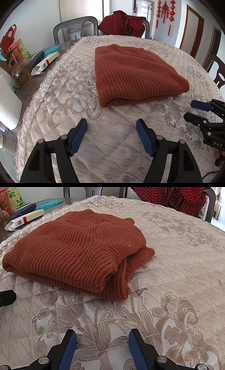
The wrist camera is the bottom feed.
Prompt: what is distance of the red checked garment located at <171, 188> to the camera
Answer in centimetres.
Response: Roughly 59.7 cm.

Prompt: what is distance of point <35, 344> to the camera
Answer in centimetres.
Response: Roughly 11.0 cm.

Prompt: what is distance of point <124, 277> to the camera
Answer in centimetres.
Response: Roughly 15.7 cm.

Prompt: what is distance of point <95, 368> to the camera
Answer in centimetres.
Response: Roughly 10.0 cm.

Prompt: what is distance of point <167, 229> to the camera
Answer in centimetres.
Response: Roughly 30.5 cm.

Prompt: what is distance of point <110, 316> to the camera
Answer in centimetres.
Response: Roughly 13.8 cm.

